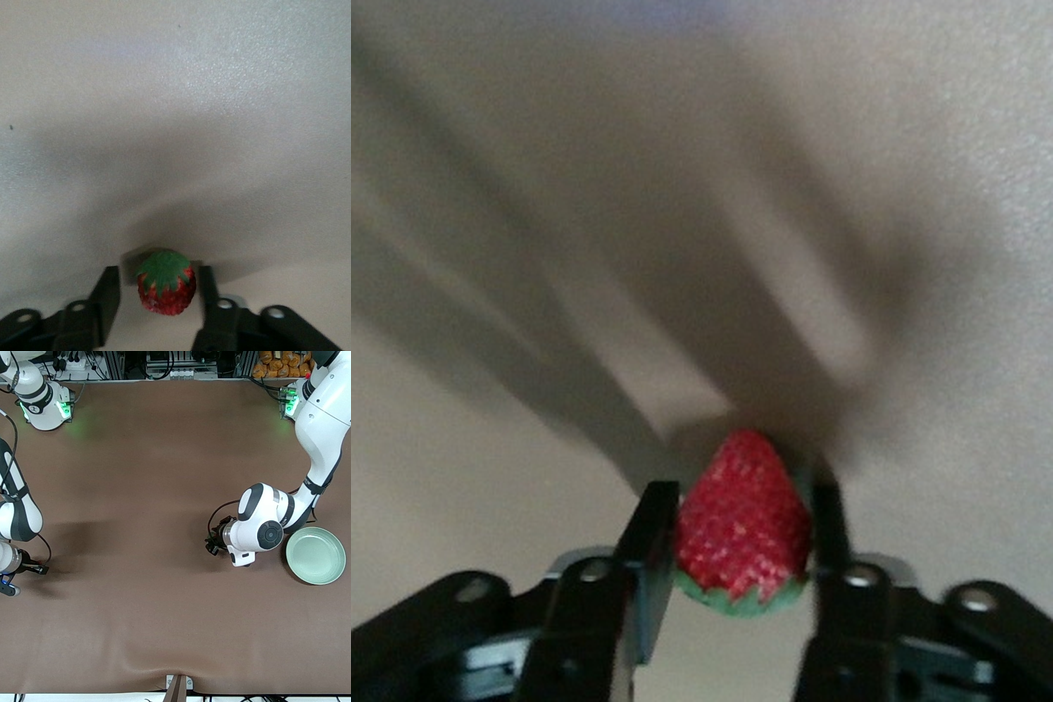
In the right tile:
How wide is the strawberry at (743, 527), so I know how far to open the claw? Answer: ~2.8 cm
